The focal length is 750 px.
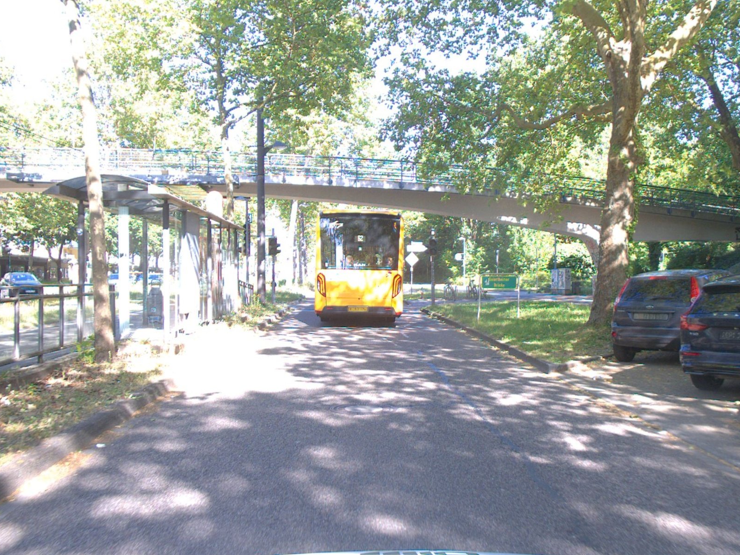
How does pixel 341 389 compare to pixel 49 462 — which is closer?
pixel 49 462

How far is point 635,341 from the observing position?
476 inches

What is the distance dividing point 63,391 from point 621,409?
6314 mm

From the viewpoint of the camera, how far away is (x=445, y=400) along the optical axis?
29.8ft

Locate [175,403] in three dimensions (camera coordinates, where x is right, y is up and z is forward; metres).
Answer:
(-2.24, -1.39, 8.66)

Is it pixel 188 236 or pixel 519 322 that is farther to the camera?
pixel 519 322

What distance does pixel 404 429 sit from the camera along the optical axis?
7352 millimetres

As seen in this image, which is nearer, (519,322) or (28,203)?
(519,322)

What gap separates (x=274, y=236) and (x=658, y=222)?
19447mm

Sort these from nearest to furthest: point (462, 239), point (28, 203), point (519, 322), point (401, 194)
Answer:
point (519, 322) < point (401, 194) < point (28, 203) < point (462, 239)

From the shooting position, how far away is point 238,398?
9.13 meters

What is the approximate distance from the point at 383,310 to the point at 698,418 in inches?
531

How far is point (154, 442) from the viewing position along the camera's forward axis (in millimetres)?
6712

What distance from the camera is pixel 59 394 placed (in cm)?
820

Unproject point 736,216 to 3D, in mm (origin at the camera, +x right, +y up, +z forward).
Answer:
(18288, 2917, 37089)

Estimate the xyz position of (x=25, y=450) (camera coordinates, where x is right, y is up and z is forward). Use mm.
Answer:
(-2672, -1281, 5860)

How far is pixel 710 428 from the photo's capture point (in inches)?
290

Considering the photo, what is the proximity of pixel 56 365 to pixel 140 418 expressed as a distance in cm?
244

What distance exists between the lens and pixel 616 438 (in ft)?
23.0

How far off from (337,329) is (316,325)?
72.5 inches

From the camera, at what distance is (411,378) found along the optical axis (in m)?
10.9

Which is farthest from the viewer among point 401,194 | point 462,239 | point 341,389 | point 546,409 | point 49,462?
point 462,239

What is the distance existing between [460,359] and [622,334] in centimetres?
280
